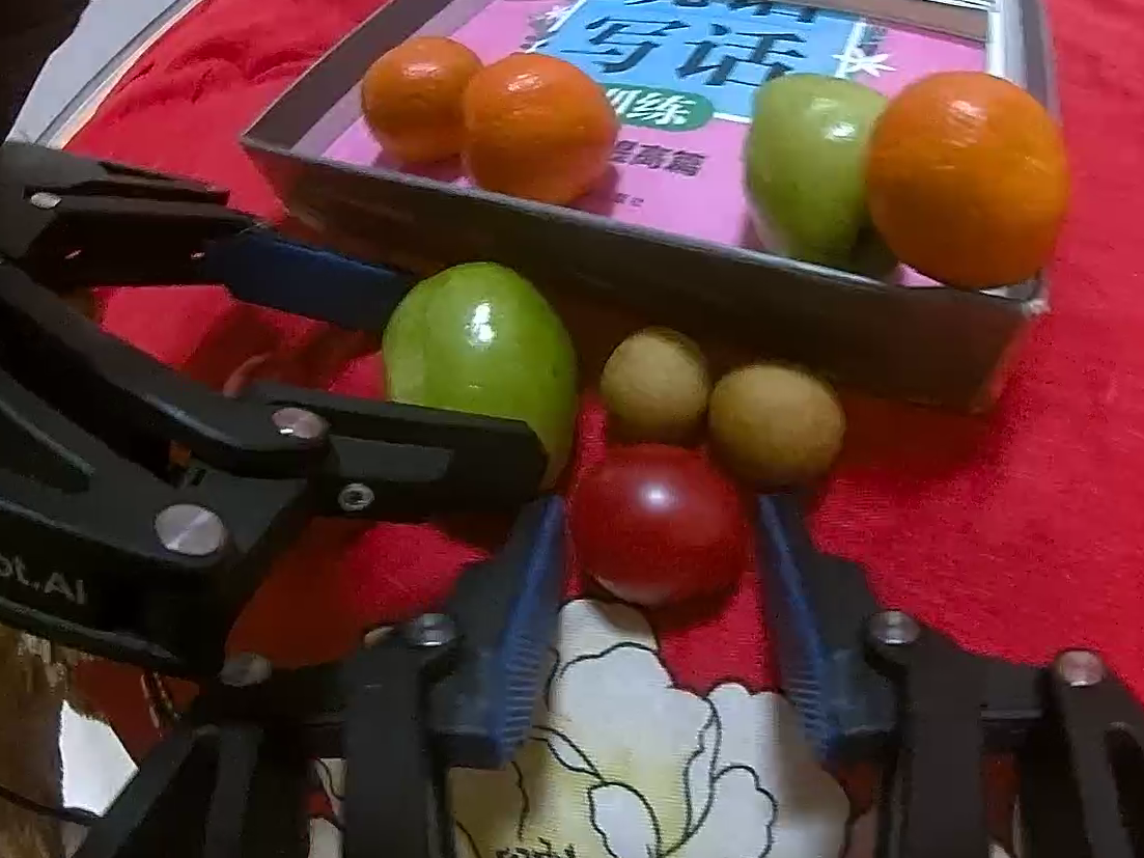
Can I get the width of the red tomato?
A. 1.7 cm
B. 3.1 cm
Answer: B
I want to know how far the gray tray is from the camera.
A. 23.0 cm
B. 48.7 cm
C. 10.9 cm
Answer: C
